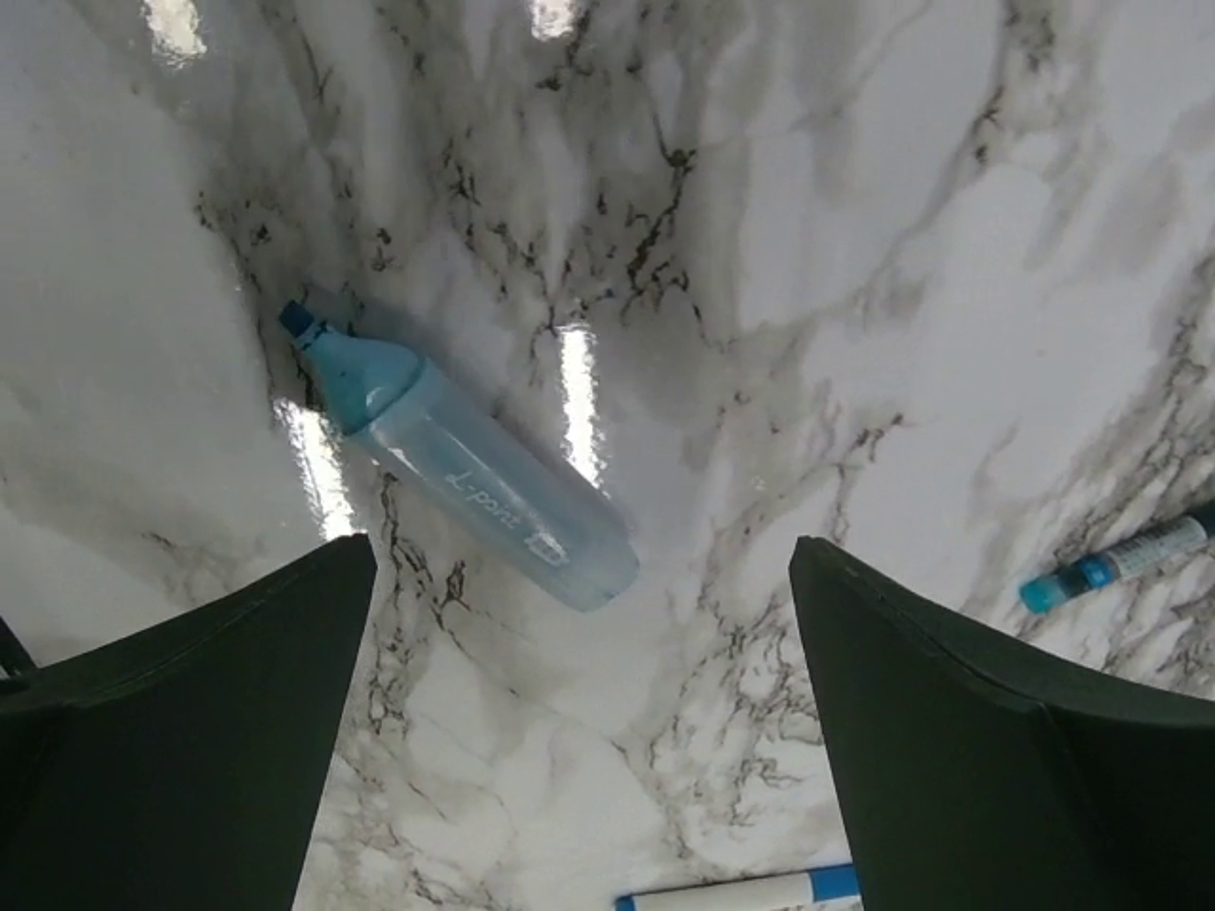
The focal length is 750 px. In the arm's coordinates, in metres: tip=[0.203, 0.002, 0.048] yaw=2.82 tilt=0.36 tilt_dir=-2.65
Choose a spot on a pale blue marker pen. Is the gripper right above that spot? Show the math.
Pale blue marker pen: at (390, 399)
Going straight down, the gripper lands at: (556, 484)
Offset right in the image ≈ -0.032 m
Offset up in the image ≈ 0.028 m
Image right, in the arm's axes = (cos(yaw), sin(yaw)) = (cos(2.82), sin(2.82)) = (-0.949, 0.316)
Image up, in the arm's axes = (-sin(yaw), cos(yaw)) = (-0.316, -0.949)
Move = offset right × image right + offset up × image up = -0.032 × (-0.949, 0.316) + 0.028 × (-0.316, -0.949) = (0.022, -0.037) m
New position = tip + move = (0.203, 0.002) + (0.022, -0.037) = (0.225, -0.035) m
Length of the move = √(0.022² + (-0.037)²) = 0.043 m
Lined up (within 0.02 m)? 0.043 ≥ 0.02, so no
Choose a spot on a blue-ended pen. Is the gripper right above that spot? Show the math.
Blue-ended pen: at (1183, 536)
Going straight down, the gripper lands at: (556, 484)
Offset right in the image ≈ 0.206 m
Offset up in the image ≈ -0.059 m
Image right, in the arm's axes = (cos(yaw), sin(yaw)) = (cos(2.82), sin(2.82)) = (-0.949, 0.316)
Image up, in the arm's axes = (-sin(yaw), cos(yaw)) = (-0.316, -0.949)
Move = offset right × image right + offset up × image up = 0.206 × (-0.949, 0.316) + (-0.059) × (-0.316, -0.949) = (-0.177, 0.121) m
New position = tip + move = (0.203, 0.002) + (-0.177, 0.121) = (0.026, 0.123) m
Length of the move = √((-0.177)² + 0.121²) = 0.214 m
Lined up (within 0.02 m)? 0.214 ≥ 0.02, so no
